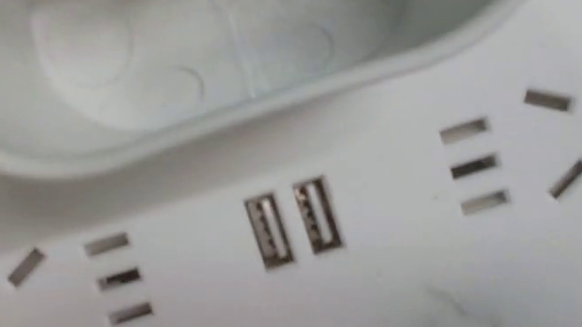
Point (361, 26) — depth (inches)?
5.6 inches
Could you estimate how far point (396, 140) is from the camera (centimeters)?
13.8 centimeters
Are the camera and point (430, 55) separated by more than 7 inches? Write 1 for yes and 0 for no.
0
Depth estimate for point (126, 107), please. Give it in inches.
5.5 inches
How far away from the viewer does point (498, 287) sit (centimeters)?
14.1 centimeters
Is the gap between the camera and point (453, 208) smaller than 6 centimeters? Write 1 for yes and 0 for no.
0
